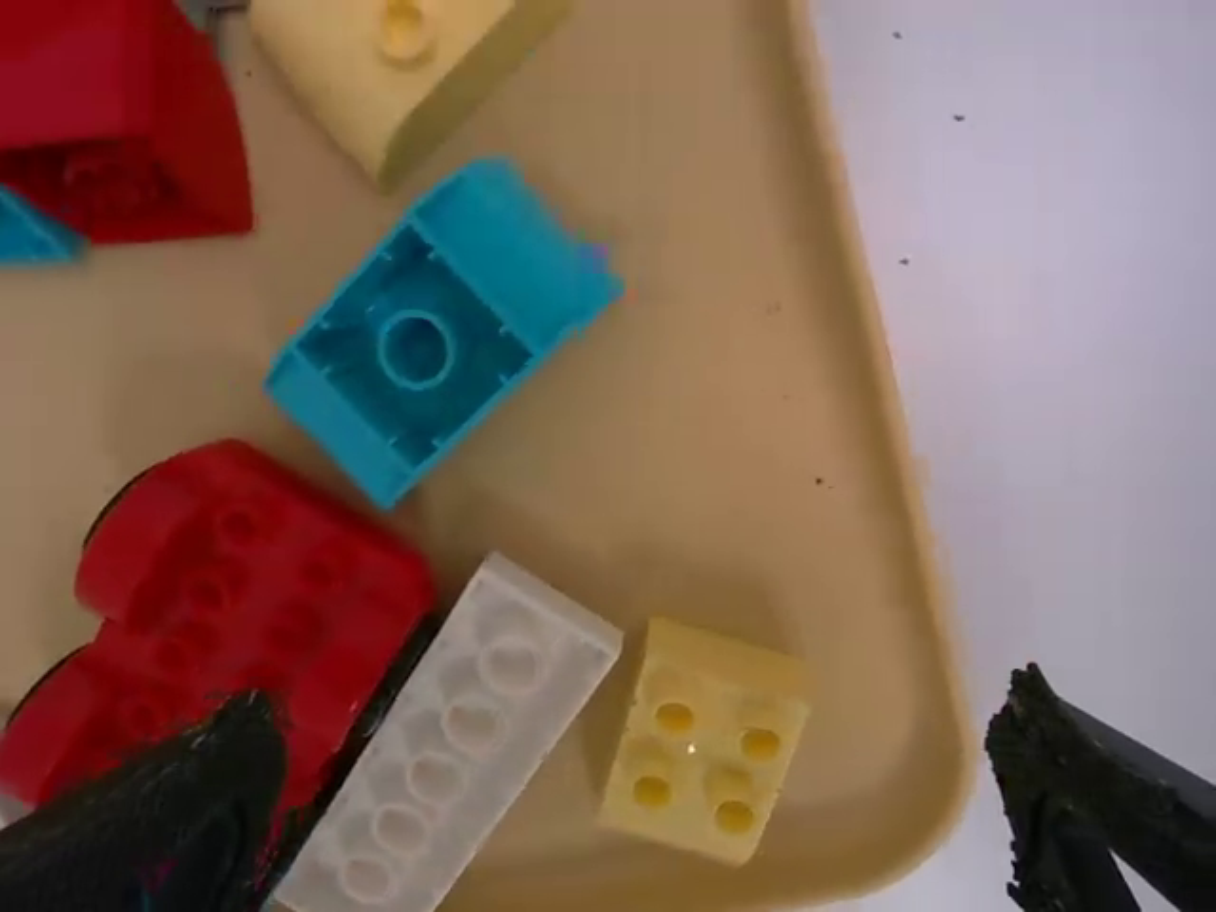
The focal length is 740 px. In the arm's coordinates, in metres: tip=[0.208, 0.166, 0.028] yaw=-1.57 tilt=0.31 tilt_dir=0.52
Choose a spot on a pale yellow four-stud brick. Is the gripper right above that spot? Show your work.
Pale yellow four-stud brick: at (707, 743)
Spot straight below the gripper: (674, 575)
Offset right in the image ≈ 0.009 m
Offset up in the image ≈ -0.028 m
Image right, in the arm's axes = (cos(yaw), sin(yaw)) = (cos(-1.57), sin(-1.57)) = (0.001, -1.000)
Image up, in the arm's axes = (-sin(yaw), cos(yaw)) = (1.000, 0.001)
Move = offset right · image right + offset up · image up = 0.009 · (0.001, -1.000) + (-0.028) · (1.000, 0.001) = (-0.028, -0.009) m
Goal = tip + move = (0.208, 0.166) + (-0.028, -0.009) = (0.180, 0.157) m
Distance to move = √((-0.028)² + (-0.009)²) = 0.029 m
Lined up (within 0.02 m)? 0.029 ≥ 0.02, so no
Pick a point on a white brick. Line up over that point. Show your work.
White brick: at (447, 751)
Spot straight below the gripper: (674, 575)
Offset right in the image ≈ -0.045 m
Offset up in the image ≈ -0.035 m
Image right, in the arm's axes = (cos(yaw), sin(yaw)) = (cos(-1.57), sin(-1.57)) = (0.001, -1.000)
Image up, in the arm's axes = (-sin(yaw), cos(yaw)) = (1.000, 0.001)
Move = offset right · image right + offset up · image up = -0.045 · (0.001, -1.000) + (-0.035) · (1.000, 0.001) = (-0.035, 0.045) m
Goal = tip + move = (0.208, 0.166) + (-0.035, 0.045) = (0.173, 0.211) m
Distance to move = √((-0.035)² + 0.045²) = 0.057 m
Lined up to begin with (within 0.02 m)? 0.057 ≥ 0.02, so no
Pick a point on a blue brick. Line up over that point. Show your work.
Blue brick: at (447, 323)
Spot straight below the gripper: (674, 575)
Offset right in the image ≈ -0.036 m
Offset up in the image ≈ 0.051 m
Image right, in the arm's axes = (cos(yaw), sin(yaw)) = (cos(-1.57), sin(-1.57)) = (0.001, -1.000)
Image up, in the arm's axes = (-sin(yaw), cos(yaw)) = (1.000, 0.001)
Move = offset right · image right + offset up · image up = -0.036 · (0.001, -1.000) + 0.051 · (1.000, 0.001) = (0.051, 0.036) m
Goal = tip + move = (0.208, 0.166) + (0.051, 0.036) = (0.259, 0.202) m
Distance to move = √(0.051² + 0.036²) = 0.062 m
Lined up to begin with (within 0.02 m)? 0.062 ≥ 0.02, so no
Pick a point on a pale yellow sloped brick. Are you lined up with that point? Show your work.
Pale yellow sloped brick: at (428, 57)
Spot straight below the gripper: (674, 575)
Offset right in the image ≈ -0.037 m
Offset up in the image ≈ 0.093 m
Image right, in the arm's axes = (cos(yaw), sin(yaw)) = (cos(-1.57), sin(-1.57)) = (0.001, -1.000)
Image up, in the arm's axes = (-sin(yaw), cos(yaw)) = (1.000, 0.001)
Move = offset right · image right + offset up · image up = -0.037 · (0.001, -1.000) + 0.093 · (1.000, 0.001) = (0.093, 0.037) m
Goal = tip + move = (0.208, 0.166) + (0.093, 0.037) = (0.301, 0.203) m
Distance to move = √(0.093² + 0.037²) = 0.100 m
Lined up (within 0.02 m)? 0.100 ≥ 0.02, so no
